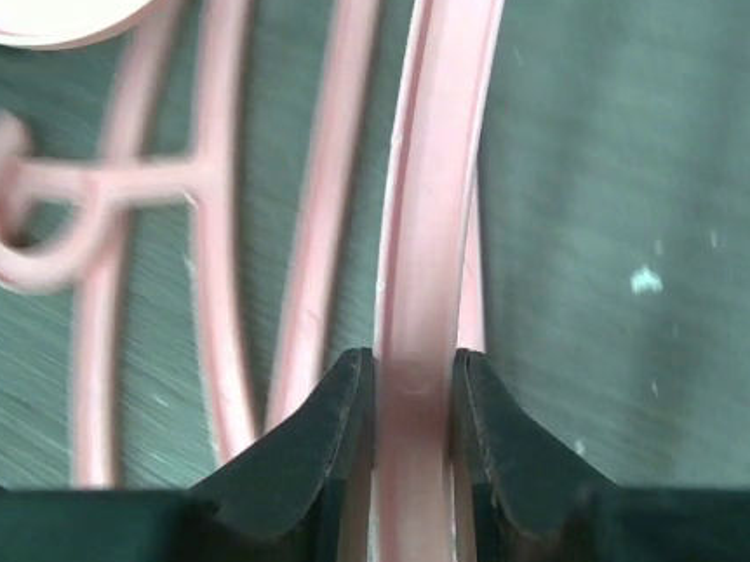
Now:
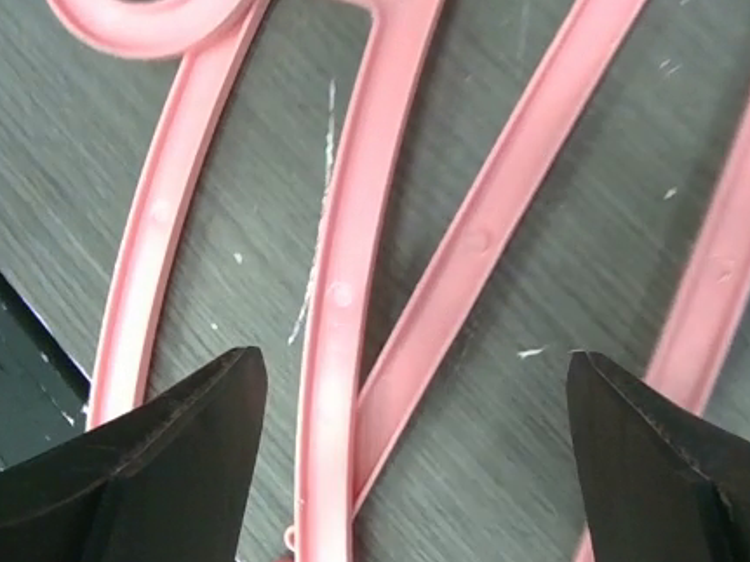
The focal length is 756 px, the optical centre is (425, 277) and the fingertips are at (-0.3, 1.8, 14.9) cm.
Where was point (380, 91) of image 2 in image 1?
[214, 248]
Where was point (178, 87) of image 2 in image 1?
[85, 299]
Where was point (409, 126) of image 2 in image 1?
[241, 262]
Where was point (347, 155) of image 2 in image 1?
[206, 298]
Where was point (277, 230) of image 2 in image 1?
[180, 370]
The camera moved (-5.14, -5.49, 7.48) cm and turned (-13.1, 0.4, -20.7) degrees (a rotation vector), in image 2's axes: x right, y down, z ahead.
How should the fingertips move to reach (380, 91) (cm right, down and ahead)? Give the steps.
Same point in image 1: (214, 248)
Lens distortion: small
Corrected for the turn = (214, 248) rotated by (13.1, -0.4, 20.7) degrees = (255, -5)
Shift in x = 255 - 380 = -125 px
Pixels from centre = 255 - 425 = -170 px
Depth = (focal length · move right - pixels from centre · move ahead) / shift = (756 · (-5.14) - (-170) · 7.48) / (-125) = (-3885.84 - (-1271.6)) / (-125) = -2614.24 / (-125) = 20.9 cm
Right of the camera = (x - centre x) · depth / focal length = (380 - 425) · 20.9 / 756 = -1.2 cm
Down from the camera = (y - centre y) · depth / focal length = (91 - 277) · 20.9 / 756 = -5.1 cm
Offset = (right, down, depth) - fingertips = (-1.2, -5.1, 20.9) - (-0.3, 1.8, 14.9) = (-0.9, -6.9, 6.0) cm
Would closing now pinch that exact spot? no
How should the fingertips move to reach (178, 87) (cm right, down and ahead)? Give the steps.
Same point in image 1: (85, 299)
Lens distortion: small
Corrected for the turn = (85, 299) rotated by (13.1, -0.4, 20.7) degrees = (112, -2)
Shift in y = -2 - 87 = -89 px
Pixels from centre = -2 - 277 = -279 px
Depth = (focal length · move down - pixels from centre · move ahead) / shift = (756 · (-5.49) - (-279) · 7.48) / (-89) = (-4150.44 - (-2086.92)) / (-89) = -2063.52 / (-89) = 23.2 cm
Right of the camera = (x - centre x) · depth / focal length = (178 - 425) · 23.2 / 756 = -7.6 cm
Down from the camera = (y - centre y) · depth / focal length = (87 - 277) · 23.2 / 756 = -5.8 cm
Offset = (right, down, depth) - fingertips = (-7.6, -5.8, 23.2) - (-0.3, 1.8, 14.9) = (-7.3, -7.6, 8.3) cm
Would closing now pinch that exact spot? no
